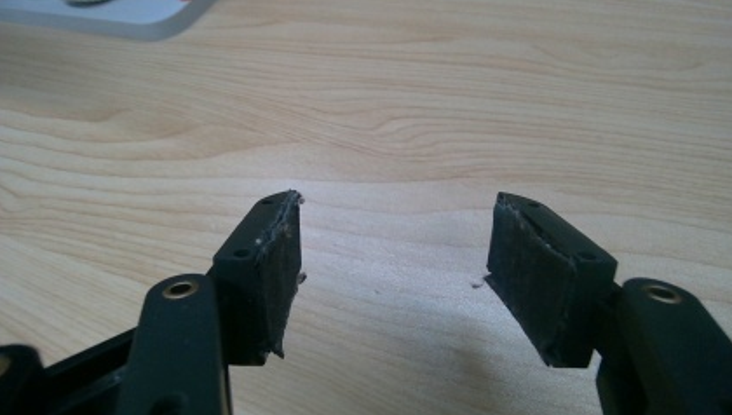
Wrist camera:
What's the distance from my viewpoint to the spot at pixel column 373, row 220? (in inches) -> 6.0 inches.
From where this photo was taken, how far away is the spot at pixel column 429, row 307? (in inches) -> 5.2 inches.
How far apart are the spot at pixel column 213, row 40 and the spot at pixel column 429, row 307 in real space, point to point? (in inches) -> 8.4 inches.
